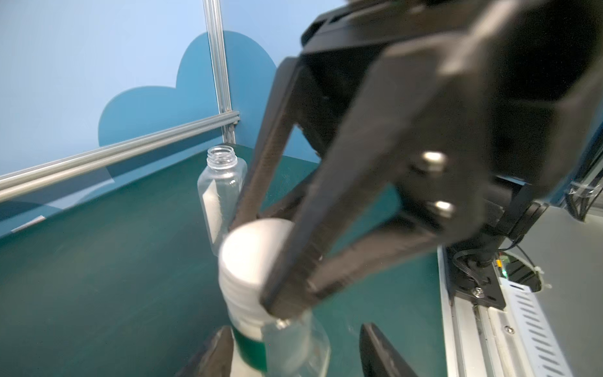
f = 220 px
<question>Is the spot at column 530, row 361 farther from the camera than the spot at column 188, row 205, or is it the other way around?</question>
<answer>spot at column 188, row 205</answer>
<question>What's nearer the camera in this picture, the spot at column 253, row 74 or the spot at column 452, row 289?</question>
<answer>spot at column 452, row 289</answer>
<question>In this picture, how far from the camera is the spot at column 111, row 298, in inches? Number only.</question>
<answer>10.7</answer>
<question>If I'm looking through this camera, how far away is the spot at column 502, row 333, in inches? Number only.</question>
<answer>10.4</answer>
<question>Range to the spot at column 481, row 325, in inches? Number only.</question>
<answer>10.8</answer>
<question>Let me check the distance from the spot at column 530, row 361 to the spot at column 111, row 298. Give it in inches. Number only.</question>
<answer>20.4</answer>
